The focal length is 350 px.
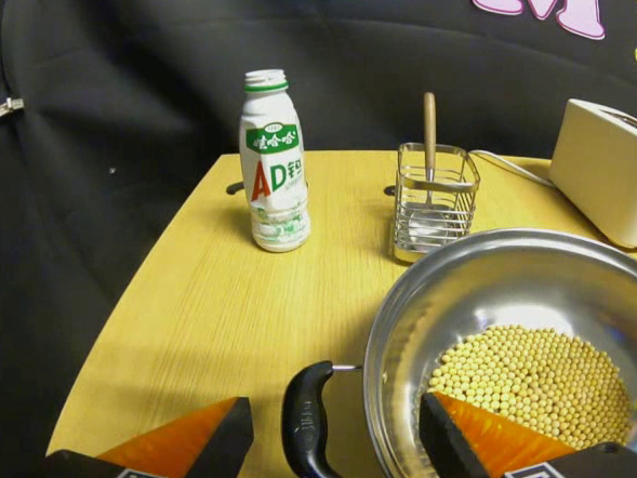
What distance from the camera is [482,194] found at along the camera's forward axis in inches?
18.13

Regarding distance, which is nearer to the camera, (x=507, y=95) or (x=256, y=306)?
(x=256, y=306)

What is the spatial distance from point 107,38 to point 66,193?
34.5 cm

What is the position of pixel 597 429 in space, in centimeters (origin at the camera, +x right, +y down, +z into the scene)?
(19.5, 15.4, 14.8)

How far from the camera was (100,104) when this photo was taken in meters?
0.51

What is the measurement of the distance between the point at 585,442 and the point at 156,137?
2.473 feet

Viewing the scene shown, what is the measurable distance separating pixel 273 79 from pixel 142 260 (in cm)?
58.3

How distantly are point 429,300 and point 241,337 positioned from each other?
0.14m

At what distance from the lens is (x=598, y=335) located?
21.6 cm

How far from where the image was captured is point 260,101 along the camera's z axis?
26.9 cm

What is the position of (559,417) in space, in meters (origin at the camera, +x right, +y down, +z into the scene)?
(0.166, 0.142, 0.168)

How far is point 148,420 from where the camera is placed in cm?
18.8

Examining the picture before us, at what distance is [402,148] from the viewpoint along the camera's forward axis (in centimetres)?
35.8

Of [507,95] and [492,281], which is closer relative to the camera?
[492,281]

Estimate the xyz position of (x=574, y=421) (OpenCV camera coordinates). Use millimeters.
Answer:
(177, 145, 161)

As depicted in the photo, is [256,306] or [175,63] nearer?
[256,306]

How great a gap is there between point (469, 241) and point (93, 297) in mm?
731

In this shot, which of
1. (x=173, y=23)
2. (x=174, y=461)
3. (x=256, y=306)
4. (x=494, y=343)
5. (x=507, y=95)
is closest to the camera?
(x=174, y=461)

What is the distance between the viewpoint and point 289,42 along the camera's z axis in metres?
0.52

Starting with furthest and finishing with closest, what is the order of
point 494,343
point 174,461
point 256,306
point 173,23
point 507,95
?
1. point 507,95
2. point 173,23
3. point 256,306
4. point 494,343
5. point 174,461

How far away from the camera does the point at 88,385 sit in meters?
0.20

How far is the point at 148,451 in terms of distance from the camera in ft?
0.29

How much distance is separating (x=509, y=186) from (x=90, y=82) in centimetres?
76.1
